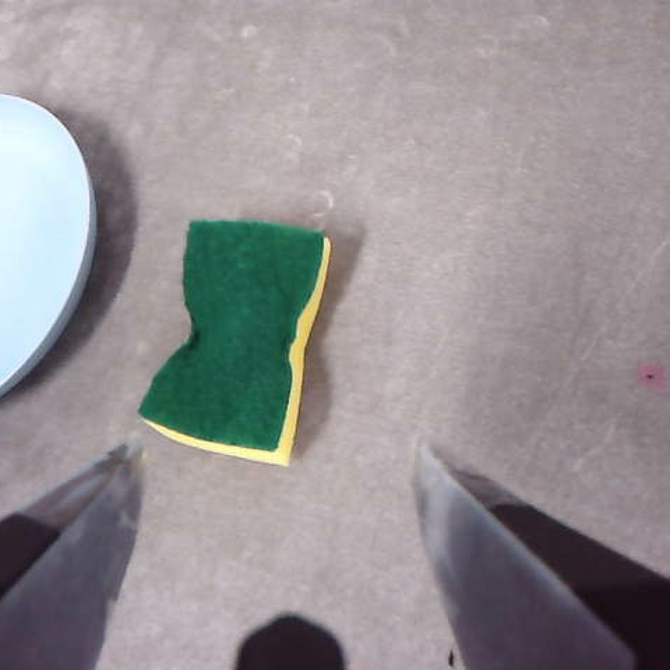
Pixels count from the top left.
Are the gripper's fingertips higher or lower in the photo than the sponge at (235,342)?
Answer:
Lower.
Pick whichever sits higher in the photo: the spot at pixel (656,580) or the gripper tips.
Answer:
The gripper tips.
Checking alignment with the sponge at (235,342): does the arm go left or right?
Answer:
Left.
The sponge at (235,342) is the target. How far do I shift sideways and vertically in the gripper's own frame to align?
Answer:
2.0 centimeters to the left; 3.1 centimeters down.
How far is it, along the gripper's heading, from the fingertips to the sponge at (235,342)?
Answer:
Approximately 14.1 centimeters.
